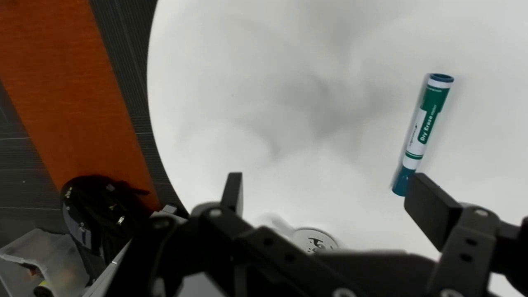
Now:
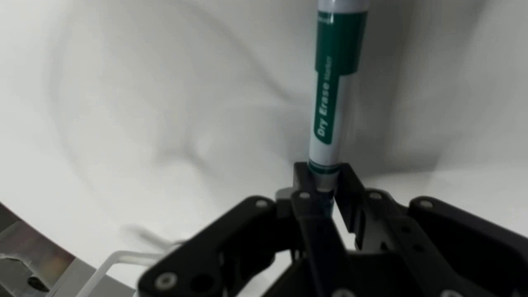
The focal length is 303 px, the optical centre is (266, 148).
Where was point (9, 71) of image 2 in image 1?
[246, 111]
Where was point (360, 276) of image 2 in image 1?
on the gripper
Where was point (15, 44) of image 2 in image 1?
[259, 98]
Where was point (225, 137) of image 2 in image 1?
[363, 159]
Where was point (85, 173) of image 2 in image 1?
[258, 174]
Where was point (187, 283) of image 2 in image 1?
on the gripper
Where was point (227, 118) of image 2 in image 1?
[369, 149]
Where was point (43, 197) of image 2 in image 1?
[214, 188]
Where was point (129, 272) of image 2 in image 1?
hidden
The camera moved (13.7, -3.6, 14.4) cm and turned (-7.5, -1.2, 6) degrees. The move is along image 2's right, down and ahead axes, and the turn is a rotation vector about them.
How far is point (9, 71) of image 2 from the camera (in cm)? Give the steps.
Same point in image 1: (246, 111)
Lens distortion: small
Corrected for the turn = (246, 111) rotated by (7.5, 1.2, -6) degrees = (246, 72)
Shift in x = 246 - 9 = 237 px
Pixels from centre = 246 - 266 = -20 px
Depth = (focal length * move right - pixels from centre * move ahead) / shift = (303 * 13.7 - (-20) * 14.4) / 237 = (4151.1 - (-288)) / 237 = 4439.1 / 237 = 18.7 cm
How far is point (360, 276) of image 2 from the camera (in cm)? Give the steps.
Same point in image 1: it moves with the camera, so can't triangulate
Depth ~ 8.5 cm
